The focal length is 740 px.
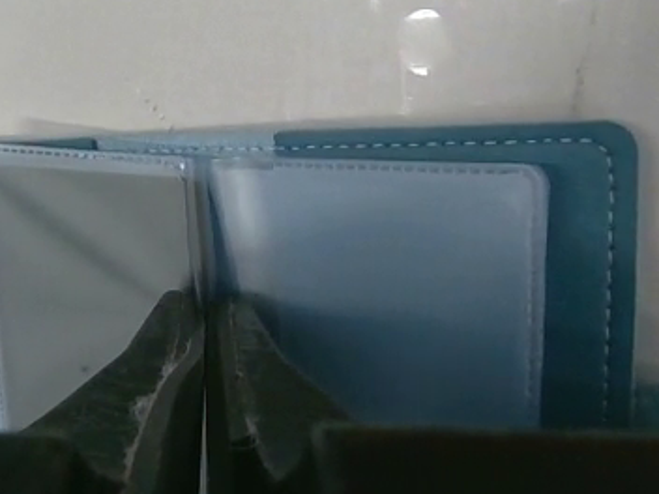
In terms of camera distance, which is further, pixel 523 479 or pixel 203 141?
pixel 203 141

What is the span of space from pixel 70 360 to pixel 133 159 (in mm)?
52

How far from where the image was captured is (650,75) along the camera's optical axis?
0.114 meters

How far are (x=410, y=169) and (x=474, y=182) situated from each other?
0.41 inches

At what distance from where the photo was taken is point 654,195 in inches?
4.66

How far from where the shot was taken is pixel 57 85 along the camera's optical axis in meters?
0.150

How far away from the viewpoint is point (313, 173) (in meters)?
0.131

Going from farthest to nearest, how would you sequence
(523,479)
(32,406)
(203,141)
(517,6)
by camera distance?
(32,406) > (203,141) > (517,6) > (523,479)

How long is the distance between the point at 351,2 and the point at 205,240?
5.1cm

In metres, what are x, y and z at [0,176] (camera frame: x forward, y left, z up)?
(0.154, 0.073, 0.016)

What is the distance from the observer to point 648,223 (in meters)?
0.120

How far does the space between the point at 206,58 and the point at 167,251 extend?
0.038m

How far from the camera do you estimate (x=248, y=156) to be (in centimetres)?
13.6

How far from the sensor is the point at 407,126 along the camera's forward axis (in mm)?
128

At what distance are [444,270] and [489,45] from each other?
37 mm

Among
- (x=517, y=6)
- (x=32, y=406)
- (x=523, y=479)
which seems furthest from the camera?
(x=32, y=406)

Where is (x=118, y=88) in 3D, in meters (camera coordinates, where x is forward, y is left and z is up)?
(0.145, 0.043, 0.032)

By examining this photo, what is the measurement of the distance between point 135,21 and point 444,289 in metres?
0.078

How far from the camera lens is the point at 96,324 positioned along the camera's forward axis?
157 mm

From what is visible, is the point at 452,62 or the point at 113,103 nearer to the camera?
the point at 452,62

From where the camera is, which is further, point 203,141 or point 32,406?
point 32,406

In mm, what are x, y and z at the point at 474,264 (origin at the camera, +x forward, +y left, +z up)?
(124, -23, -3)

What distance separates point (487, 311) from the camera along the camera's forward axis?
0.411 feet
